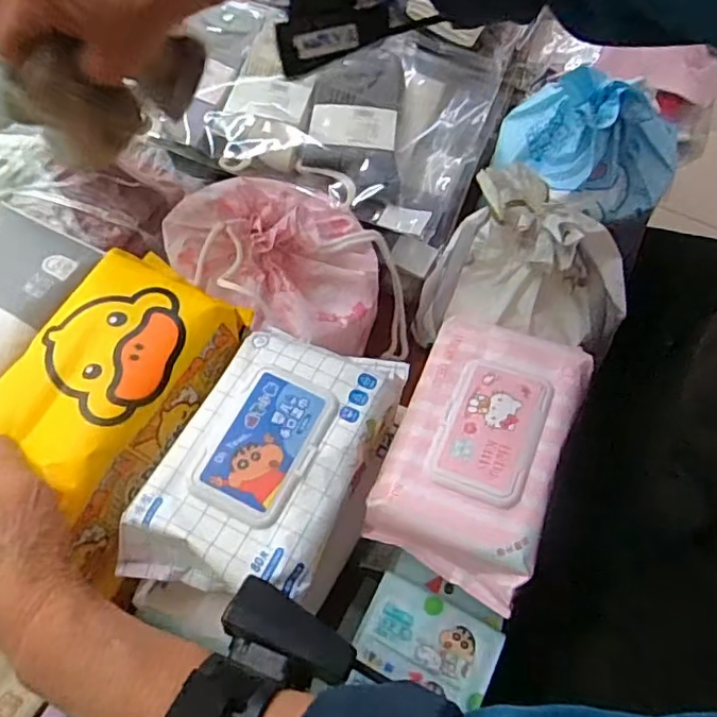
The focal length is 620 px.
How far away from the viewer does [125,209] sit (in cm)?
49.9

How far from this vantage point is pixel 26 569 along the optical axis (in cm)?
29.5

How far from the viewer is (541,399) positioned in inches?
15.86

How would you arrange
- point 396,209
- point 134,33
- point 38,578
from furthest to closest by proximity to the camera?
point 396,209 → point 134,33 → point 38,578

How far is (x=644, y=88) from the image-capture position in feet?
1.657

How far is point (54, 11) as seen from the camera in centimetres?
34.5

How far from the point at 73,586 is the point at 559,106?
510 millimetres

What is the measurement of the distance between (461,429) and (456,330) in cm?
8.0

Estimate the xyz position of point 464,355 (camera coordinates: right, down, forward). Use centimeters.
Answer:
(7.4, -0.2, 43.1)

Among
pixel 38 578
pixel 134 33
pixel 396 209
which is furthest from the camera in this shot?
pixel 396 209

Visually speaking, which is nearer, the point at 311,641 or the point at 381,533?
the point at 311,641

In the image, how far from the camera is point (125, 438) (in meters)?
0.377

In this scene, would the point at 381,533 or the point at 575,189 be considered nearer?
the point at 381,533

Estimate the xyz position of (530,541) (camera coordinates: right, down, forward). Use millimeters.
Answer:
(101, 108, 362)

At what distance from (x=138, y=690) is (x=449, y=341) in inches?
11.07

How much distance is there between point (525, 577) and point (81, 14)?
1.342 feet

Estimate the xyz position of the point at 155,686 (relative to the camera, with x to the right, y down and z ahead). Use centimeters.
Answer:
(-8.7, 14.1, 26.4)

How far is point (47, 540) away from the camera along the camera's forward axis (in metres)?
0.311

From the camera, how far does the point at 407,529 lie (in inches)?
15.16

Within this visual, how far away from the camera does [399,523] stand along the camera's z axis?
0.385m

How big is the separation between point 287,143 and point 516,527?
0.374 m

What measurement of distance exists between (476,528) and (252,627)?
14.2 cm

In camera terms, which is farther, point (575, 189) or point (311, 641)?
point (575, 189)
